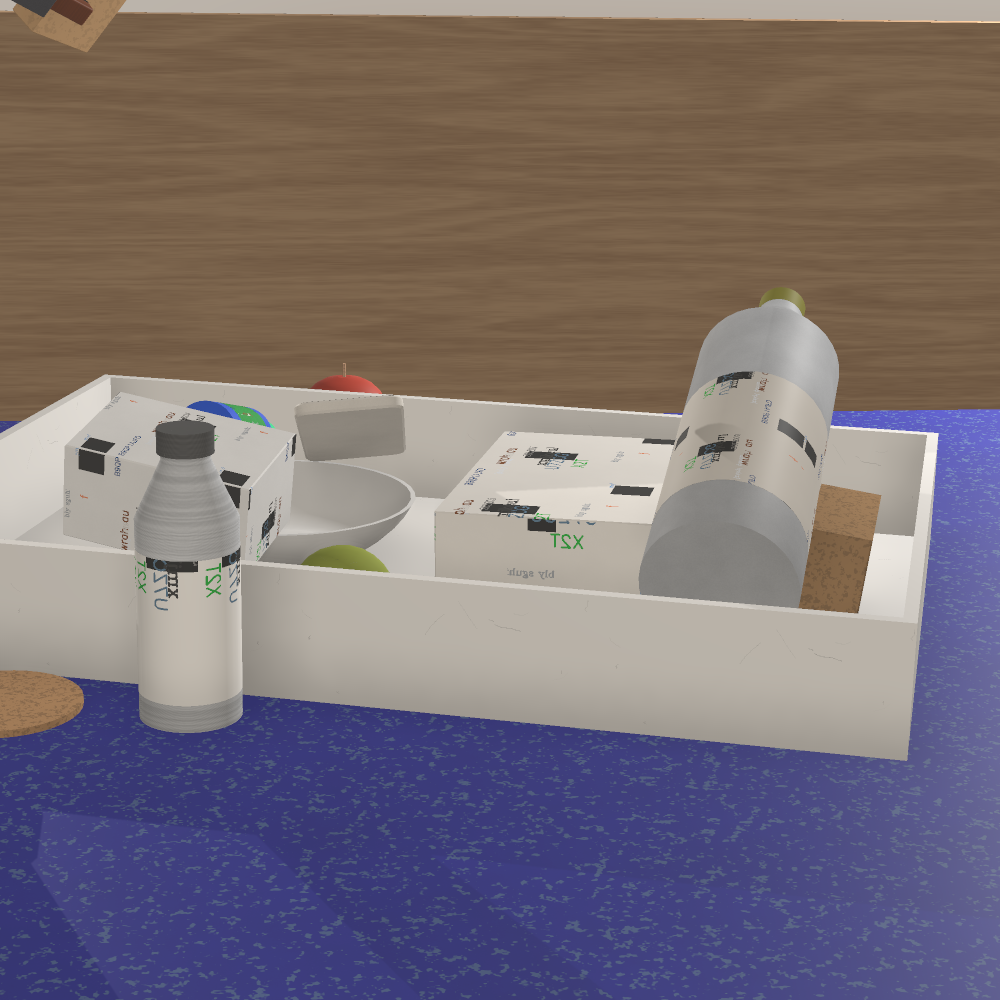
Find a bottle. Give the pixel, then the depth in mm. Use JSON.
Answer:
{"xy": [746, 461], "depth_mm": 1208}

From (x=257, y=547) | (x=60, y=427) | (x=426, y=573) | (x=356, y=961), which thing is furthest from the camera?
(x=60, y=427)

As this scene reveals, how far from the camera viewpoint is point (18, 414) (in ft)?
6.296

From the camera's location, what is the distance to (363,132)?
1.887 metres

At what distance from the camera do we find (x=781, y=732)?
1141 millimetres

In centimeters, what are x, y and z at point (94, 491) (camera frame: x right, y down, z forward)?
(-24.0, -0.5, 129.7)

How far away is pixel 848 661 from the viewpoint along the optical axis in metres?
1.123

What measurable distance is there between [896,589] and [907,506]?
0.121 metres

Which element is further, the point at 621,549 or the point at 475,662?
the point at 621,549

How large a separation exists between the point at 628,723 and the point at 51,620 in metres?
0.326

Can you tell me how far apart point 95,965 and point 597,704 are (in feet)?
1.130

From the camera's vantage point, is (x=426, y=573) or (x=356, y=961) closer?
(x=356, y=961)

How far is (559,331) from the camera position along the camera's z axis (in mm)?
1958

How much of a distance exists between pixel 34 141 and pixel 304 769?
918 millimetres

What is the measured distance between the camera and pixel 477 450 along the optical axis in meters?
1.552

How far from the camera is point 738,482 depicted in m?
1.192

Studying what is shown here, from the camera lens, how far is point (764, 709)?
114.0 centimetres

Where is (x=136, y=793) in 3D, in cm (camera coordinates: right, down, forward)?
(-17.8, 14.4, 107.3)
